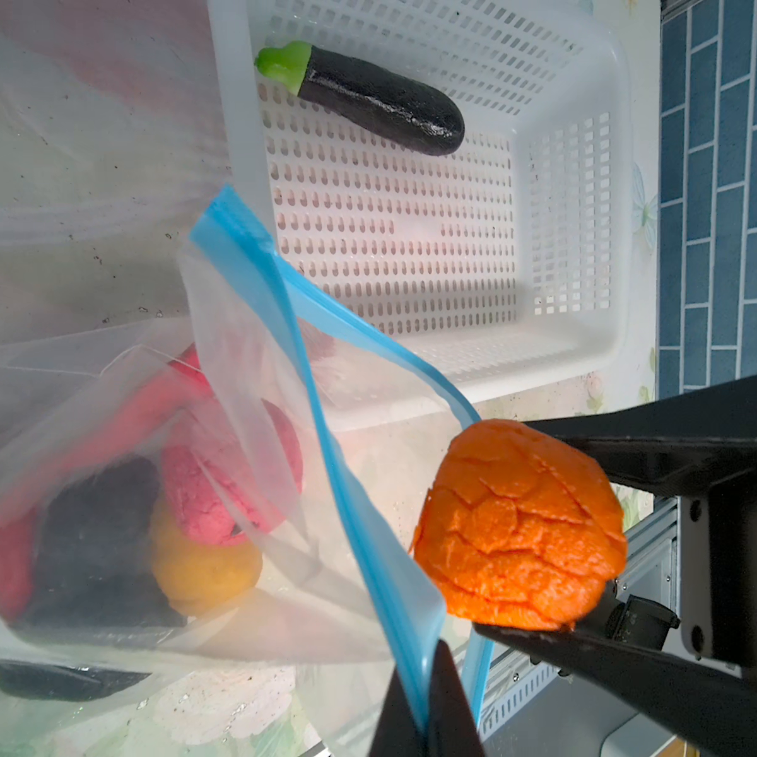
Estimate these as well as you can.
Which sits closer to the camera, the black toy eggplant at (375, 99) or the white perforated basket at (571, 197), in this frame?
The black toy eggplant, it seems.
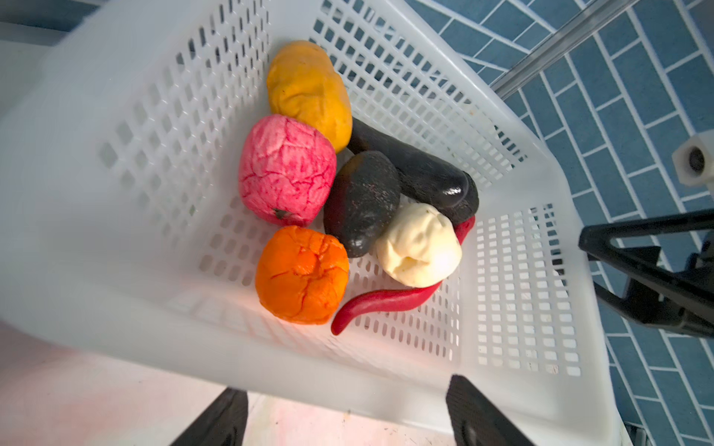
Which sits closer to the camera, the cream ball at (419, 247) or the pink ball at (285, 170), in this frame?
The pink ball, it seems.
